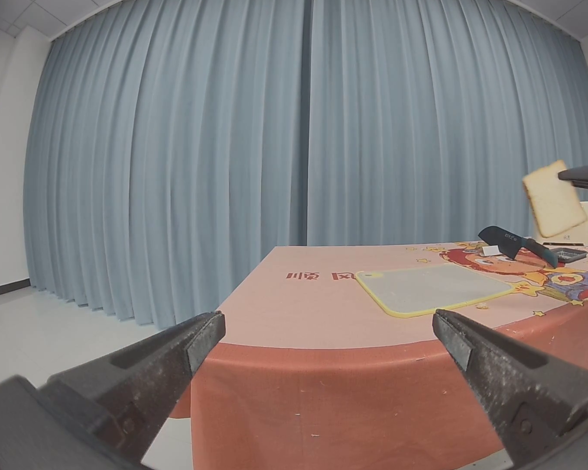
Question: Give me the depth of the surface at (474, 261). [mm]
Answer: Close to 468 millimeters.

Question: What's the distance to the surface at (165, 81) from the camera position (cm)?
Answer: The surface at (165, 81) sits about 123.5 centimeters away.

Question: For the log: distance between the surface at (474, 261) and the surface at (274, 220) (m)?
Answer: roughly 0.998 meters

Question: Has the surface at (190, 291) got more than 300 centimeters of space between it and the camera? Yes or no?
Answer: No

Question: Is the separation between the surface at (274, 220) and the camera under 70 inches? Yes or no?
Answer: Yes

